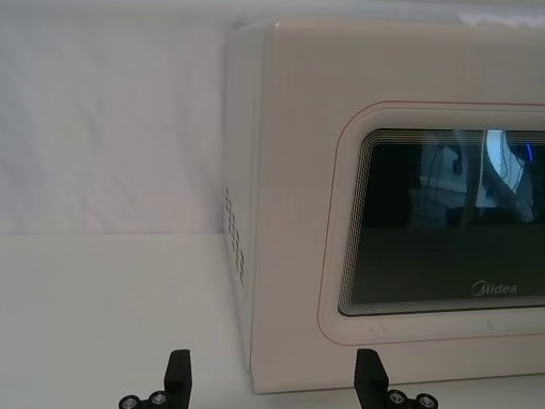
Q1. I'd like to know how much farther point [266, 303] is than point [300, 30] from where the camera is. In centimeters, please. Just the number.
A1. 5.9

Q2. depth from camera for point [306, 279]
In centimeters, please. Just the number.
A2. 26.3

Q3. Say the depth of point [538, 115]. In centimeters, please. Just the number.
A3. 24.6

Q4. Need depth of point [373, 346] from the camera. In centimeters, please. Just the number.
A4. 29.3

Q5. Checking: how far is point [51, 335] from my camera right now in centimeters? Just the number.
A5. 36.0

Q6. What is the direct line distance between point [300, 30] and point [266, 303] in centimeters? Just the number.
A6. 15.9

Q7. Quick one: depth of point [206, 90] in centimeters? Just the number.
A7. 51.7

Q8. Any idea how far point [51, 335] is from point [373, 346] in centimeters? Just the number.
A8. 27.4

